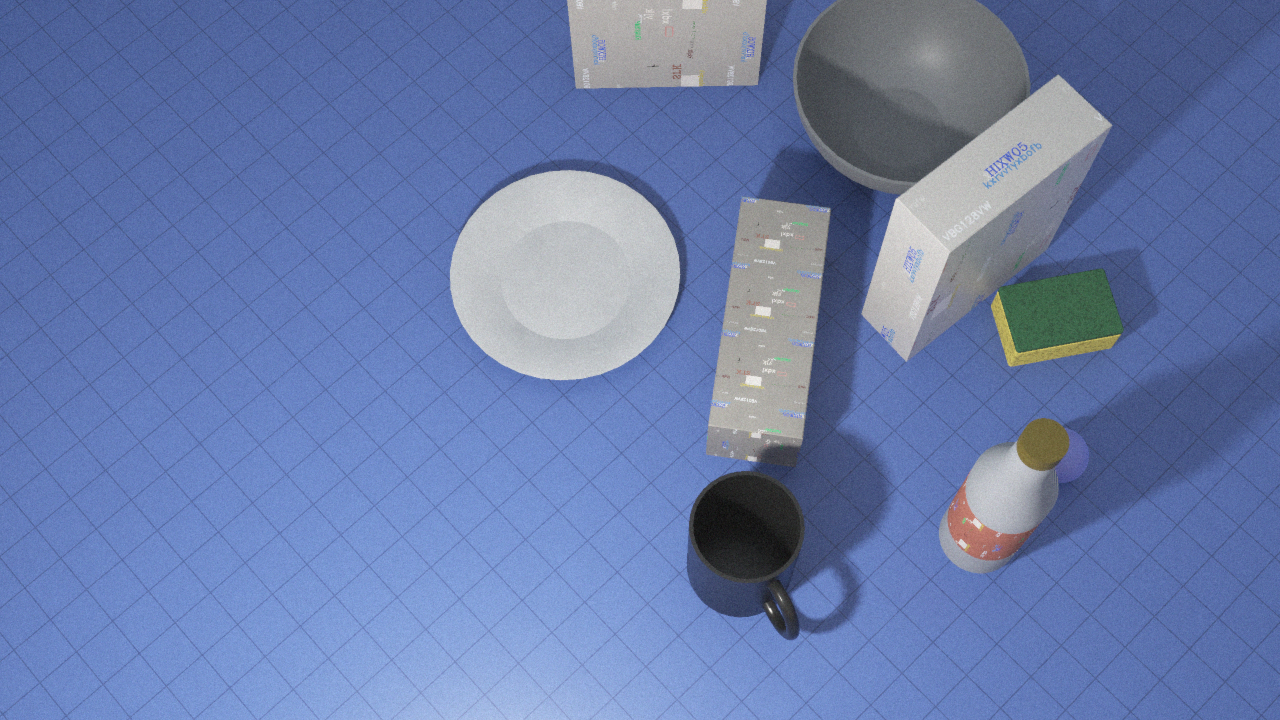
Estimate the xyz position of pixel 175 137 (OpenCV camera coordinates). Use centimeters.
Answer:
(-39.9, -19.1, 134.9)

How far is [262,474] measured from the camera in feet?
4.06

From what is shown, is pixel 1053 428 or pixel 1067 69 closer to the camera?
pixel 1053 428

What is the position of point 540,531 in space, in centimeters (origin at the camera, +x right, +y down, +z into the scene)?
(-7.7, 13.3, 121.7)

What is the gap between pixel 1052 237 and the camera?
1.27 meters

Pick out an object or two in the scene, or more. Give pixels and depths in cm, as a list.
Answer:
- mug (746, 546): 120.6 cm
- bottle (1004, 498): 105.5 cm

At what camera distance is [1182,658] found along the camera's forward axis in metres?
1.17

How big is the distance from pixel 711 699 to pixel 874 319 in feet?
1.08

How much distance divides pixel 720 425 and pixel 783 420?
1.86 inches

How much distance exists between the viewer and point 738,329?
47.20 inches

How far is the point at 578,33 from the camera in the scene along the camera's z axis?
4.201 feet

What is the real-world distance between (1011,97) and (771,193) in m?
0.21

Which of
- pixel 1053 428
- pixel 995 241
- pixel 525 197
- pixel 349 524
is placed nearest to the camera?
pixel 1053 428

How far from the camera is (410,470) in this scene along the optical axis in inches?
48.67

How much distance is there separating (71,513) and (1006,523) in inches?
28.05

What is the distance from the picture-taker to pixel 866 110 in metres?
1.34

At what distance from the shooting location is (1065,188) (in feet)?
3.82

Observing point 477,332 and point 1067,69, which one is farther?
point 1067,69
